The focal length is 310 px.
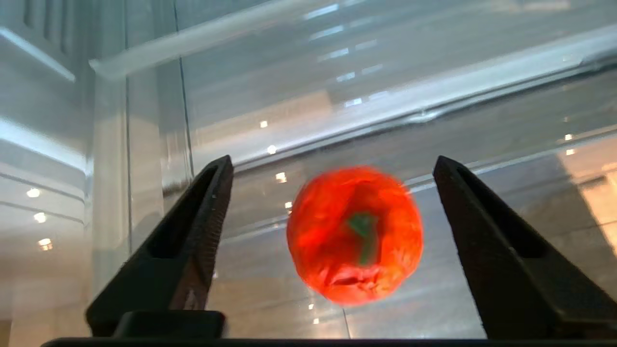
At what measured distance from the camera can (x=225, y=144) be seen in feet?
0.894

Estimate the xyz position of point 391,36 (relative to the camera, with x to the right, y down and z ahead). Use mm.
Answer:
(73, -117, 266)

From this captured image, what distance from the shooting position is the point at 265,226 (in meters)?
0.290

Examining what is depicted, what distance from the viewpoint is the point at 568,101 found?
11.22 inches

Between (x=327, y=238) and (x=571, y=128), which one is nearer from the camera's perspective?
(x=327, y=238)

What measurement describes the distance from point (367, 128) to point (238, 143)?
4.72 inches

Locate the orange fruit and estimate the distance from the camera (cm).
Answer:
[355, 235], 15.8 cm

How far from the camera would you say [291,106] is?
27.0 cm

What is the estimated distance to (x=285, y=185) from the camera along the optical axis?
0.299 m

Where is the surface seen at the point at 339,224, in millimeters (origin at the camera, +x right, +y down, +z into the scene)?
(17, 27, 161)

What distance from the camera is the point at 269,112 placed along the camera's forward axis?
0.886ft

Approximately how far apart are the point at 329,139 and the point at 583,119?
23.2 cm

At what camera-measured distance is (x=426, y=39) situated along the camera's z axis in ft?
0.870

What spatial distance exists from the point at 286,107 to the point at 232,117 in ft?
0.156

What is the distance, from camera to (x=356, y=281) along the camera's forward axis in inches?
6.09

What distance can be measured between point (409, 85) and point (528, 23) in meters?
0.113

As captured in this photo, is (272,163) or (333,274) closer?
(333,274)
